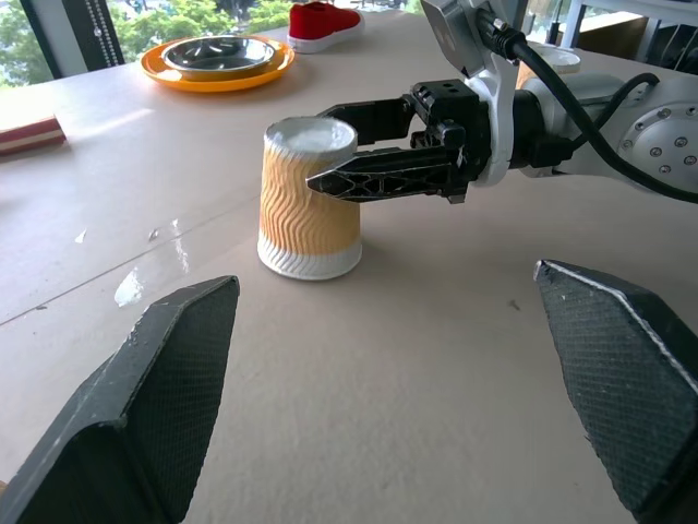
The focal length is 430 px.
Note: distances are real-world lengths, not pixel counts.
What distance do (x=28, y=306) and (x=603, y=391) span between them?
1.034ft

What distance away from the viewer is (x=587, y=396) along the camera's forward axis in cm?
8.1

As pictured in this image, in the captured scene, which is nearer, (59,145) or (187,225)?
(187,225)

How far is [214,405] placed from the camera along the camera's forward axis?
84 millimetres

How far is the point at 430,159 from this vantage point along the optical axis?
0.239m

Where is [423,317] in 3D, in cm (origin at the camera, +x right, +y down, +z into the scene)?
(4.7, 3.3, 27.2)

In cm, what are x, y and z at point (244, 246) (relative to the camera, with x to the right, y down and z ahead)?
(-7.8, -1.4, 32.0)

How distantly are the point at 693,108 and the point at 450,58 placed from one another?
0.446 ft

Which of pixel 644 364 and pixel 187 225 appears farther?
pixel 187 225

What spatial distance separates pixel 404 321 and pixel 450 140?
11.2cm

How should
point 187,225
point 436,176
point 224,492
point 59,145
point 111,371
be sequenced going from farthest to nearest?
point 59,145 > point 187,225 > point 436,176 > point 224,492 > point 111,371

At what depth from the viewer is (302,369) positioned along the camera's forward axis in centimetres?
24.3

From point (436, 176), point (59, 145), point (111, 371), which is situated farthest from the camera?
point (59, 145)

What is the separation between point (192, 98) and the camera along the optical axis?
0.526 metres

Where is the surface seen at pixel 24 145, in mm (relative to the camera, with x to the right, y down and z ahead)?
(-327, -121, 423)

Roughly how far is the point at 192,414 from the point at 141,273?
25.1cm

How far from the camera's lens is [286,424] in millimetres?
221

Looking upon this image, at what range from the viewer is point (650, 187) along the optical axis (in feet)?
0.804

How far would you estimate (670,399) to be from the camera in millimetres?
60

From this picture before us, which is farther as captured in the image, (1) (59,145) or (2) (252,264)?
(1) (59,145)

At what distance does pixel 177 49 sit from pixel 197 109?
0.147 metres

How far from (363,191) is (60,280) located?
8.48 inches

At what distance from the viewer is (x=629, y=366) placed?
69 mm
